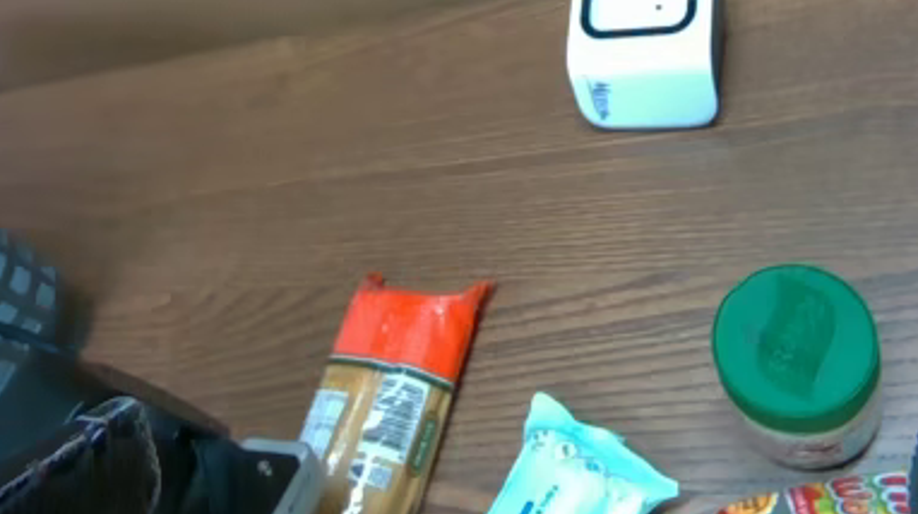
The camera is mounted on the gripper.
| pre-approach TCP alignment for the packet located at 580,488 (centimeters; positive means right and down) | (2.2, 21.0) |
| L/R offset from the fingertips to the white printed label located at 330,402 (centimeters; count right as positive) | -11.3 |
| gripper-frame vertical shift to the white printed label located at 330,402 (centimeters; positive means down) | 23.4 |
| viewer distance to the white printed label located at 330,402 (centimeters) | 43.5 |
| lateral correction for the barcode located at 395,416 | left |
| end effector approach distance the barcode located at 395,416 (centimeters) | 25.2 |
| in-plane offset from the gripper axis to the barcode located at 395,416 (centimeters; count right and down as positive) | (-7.4, 23.1) |
